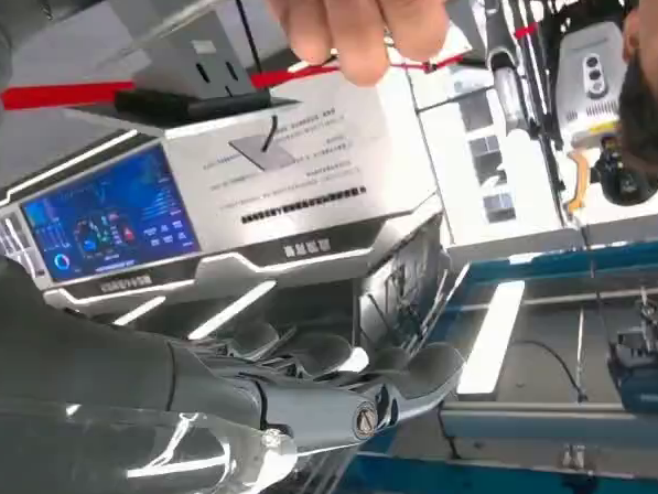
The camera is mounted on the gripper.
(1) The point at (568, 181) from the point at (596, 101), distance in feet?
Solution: 1.0
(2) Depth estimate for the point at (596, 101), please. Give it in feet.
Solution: 5.1
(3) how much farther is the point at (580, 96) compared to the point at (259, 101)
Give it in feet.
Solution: 1.3
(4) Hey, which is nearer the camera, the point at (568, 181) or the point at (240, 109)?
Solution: point at (240, 109)
